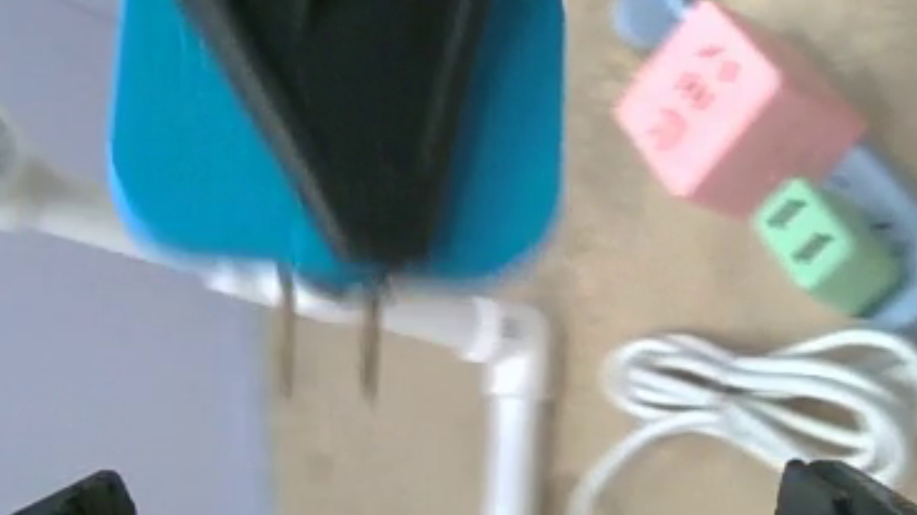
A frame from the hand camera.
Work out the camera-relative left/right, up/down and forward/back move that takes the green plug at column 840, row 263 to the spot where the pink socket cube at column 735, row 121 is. left 3.0 centimeters, up 5.2 centimeters, forward 2.6 centimeters
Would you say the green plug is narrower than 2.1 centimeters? no
